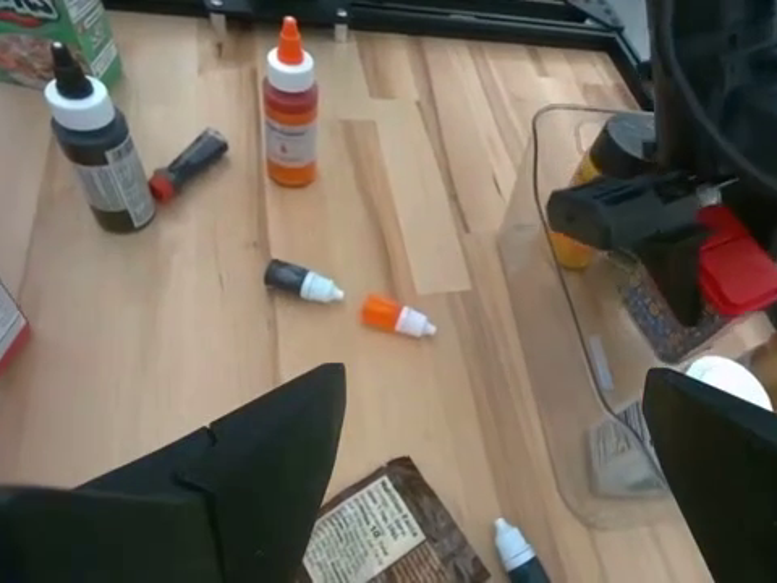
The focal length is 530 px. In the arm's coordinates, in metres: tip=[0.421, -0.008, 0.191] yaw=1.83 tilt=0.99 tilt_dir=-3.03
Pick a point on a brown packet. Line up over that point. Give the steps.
Brown packet: pixel (389, 540)
Going straight down, the gripper lands at: (389, 549)
Error right in the picture ≈ -0.001 m
Error up in the picture ≈ 0.005 m
Picture right, in the arm's axes = (cos(yaw), sin(yaw)) = (cos(1.83), sin(1.83)) = (-0.256, 0.967)
Picture up, in the arm's axes = (-sin(yaw), cos(yaw)) = (-0.967, -0.256)
Move = error right * picture right + error up * picture up = -0.001 * (-0.256, 0.967) + 0.005 * (-0.967, -0.256) = (-0.005, -0.002) m
New position = tip + move = (0.421, -0.008) + (-0.005, -0.002) = (0.416, -0.010) m
Length of the move = sqrt((-0.005)^2 + (-0.002)^2) = 0.005 m
Lined up already (within 0.02 m)? 0.005 < 0.02, so yes
